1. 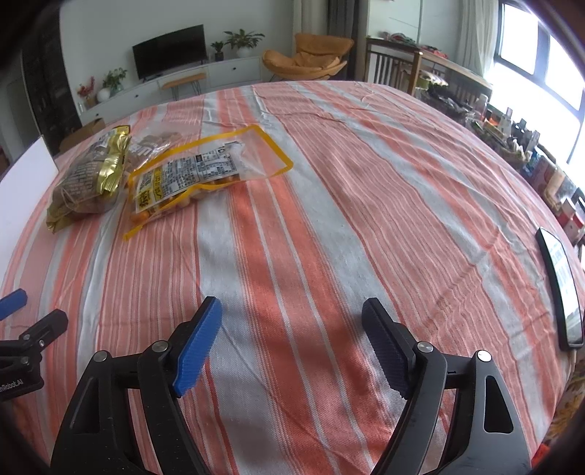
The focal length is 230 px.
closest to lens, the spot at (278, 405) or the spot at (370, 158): The spot at (278, 405).
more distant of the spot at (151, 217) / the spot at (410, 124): The spot at (410, 124).
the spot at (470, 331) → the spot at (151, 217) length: 9.6 inches.
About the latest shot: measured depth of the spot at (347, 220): 6.4 inches.
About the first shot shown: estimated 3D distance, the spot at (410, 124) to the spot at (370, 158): 6.5 inches.
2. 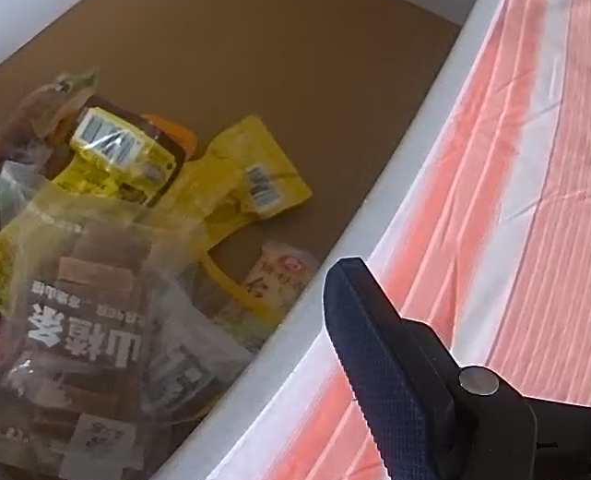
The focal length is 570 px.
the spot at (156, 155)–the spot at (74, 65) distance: 5.9 inches.
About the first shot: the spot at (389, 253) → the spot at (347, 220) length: 1.6 inches.
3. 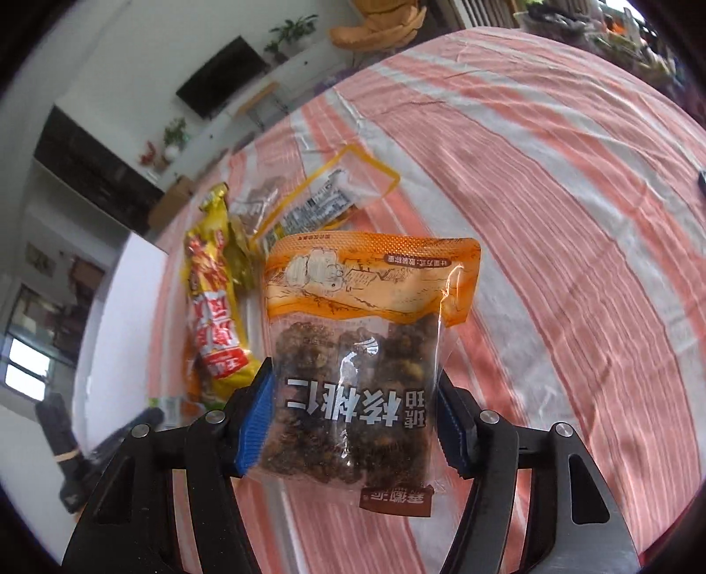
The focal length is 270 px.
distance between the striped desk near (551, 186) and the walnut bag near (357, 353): 7.3 inches.
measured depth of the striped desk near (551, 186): 5.9 inches.
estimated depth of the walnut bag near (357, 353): 3.9 inches.
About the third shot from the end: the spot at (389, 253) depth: 5.6 inches.
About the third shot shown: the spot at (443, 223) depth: 7.4 inches.
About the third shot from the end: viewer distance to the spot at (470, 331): 4.1 inches.
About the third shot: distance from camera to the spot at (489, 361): 5.3 inches.
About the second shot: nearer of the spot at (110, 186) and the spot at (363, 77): The spot at (110, 186).
